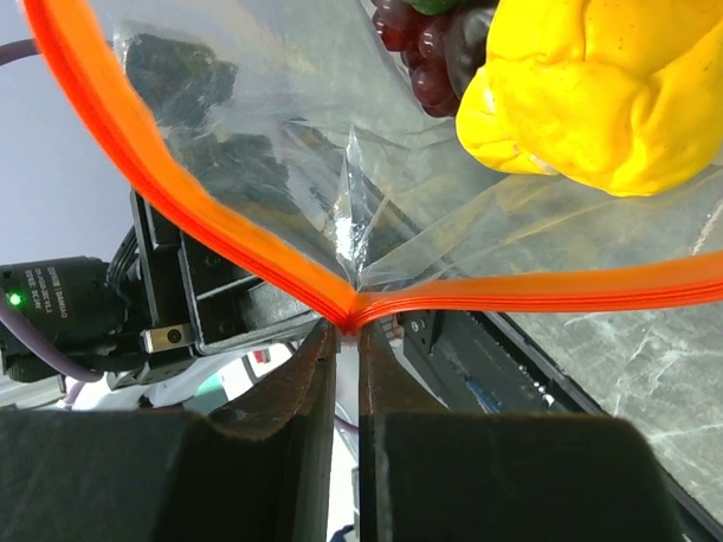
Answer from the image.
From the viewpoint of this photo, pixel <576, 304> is 120 millimetres away.
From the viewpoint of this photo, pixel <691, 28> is 95 millimetres away.
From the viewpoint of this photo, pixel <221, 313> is 202 millimetres away.
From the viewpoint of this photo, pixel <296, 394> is 85 millimetres away.
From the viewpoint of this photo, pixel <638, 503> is 29 millimetres away.
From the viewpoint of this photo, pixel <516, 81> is 114 millimetres away.
